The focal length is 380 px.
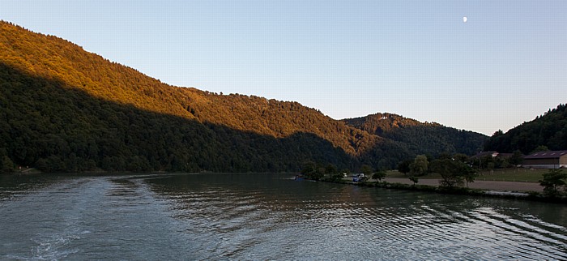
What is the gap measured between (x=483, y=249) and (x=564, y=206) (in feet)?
81.2

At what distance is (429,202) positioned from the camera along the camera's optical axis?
43.8m

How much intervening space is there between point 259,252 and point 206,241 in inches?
157

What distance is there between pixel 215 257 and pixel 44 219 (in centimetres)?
1653

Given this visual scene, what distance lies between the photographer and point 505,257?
707 inches

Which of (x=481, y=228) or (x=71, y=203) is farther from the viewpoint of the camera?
(x=71, y=203)

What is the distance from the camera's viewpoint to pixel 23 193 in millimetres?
43344

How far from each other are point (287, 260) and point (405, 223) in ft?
46.1

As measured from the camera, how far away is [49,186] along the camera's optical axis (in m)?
53.7

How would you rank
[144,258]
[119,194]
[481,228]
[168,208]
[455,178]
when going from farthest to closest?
1. [455,178]
2. [119,194]
3. [168,208]
4. [481,228]
5. [144,258]

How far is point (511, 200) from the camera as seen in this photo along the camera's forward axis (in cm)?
4341

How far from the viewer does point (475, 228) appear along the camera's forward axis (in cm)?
2598

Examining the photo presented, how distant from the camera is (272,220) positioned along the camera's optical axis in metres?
28.9

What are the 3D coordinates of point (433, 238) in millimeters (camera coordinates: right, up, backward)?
(8976, -6460, -22422)

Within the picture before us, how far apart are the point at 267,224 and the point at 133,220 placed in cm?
989

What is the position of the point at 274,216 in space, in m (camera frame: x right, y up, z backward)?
(-0.78, -7.19, -31.59)

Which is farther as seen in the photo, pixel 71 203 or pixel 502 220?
pixel 71 203

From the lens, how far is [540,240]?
21.7 meters

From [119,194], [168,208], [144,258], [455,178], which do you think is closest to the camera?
[144,258]

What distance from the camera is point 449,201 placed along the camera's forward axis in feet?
146

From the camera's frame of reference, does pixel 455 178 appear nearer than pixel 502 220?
No

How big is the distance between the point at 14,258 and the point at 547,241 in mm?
27402

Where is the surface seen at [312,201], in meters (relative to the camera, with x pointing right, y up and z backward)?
(3.54, -8.72, -46.16)
